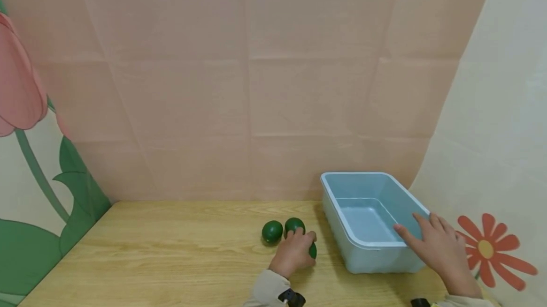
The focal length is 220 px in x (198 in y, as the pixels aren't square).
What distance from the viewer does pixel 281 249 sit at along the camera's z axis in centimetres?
45.7

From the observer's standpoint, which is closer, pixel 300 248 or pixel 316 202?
pixel 300 248

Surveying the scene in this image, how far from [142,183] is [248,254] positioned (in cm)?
43.9

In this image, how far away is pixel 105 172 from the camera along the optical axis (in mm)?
693

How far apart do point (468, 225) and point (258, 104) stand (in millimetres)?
612

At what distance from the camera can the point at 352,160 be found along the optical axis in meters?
0.723

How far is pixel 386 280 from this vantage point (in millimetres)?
525

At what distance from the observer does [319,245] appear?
1.994ft

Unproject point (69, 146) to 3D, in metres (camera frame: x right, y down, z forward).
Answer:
(-0.556, -0.020, 0.575)

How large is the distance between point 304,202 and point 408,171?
1.209ft

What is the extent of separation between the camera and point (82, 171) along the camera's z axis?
0.623 meters

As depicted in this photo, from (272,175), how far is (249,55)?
0.395 m

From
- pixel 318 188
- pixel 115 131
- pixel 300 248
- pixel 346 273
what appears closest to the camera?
pixel 300 248

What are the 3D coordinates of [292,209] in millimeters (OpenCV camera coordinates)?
(63, 210, 745)

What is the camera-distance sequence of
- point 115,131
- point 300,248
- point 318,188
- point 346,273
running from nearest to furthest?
point 300,248
point 346,273
point 115,131
point 318,188

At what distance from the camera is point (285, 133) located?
63.7 cm

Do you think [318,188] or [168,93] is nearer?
[168,93]

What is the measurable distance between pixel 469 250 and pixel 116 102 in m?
0.978

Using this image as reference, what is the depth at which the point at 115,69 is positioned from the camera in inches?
20.20

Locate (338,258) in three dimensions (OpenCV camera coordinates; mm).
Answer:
(165, 297, 573)

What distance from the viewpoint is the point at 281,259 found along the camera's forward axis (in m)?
0.425

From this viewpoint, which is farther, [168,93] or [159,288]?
[168,93]

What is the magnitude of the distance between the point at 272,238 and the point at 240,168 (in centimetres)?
24.9
